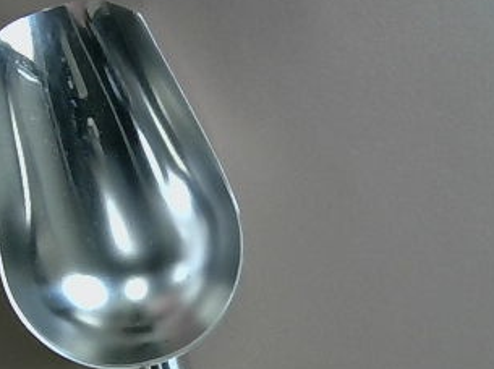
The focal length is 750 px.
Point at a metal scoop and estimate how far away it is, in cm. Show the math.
Position in the image: (106, 217)
Opposite edges: (15, 308), (239, 268)
Apparent size = √((239 - 15)² + (308 - 268)²) = 228 px
Actual size ≈ 9.0 cm
Depth = focal length × actual size / apparent size = 750 × 9.0 / 228 = 29.6 cm
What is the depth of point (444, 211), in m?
0.342
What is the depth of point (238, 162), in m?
0.330
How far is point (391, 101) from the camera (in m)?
0.327
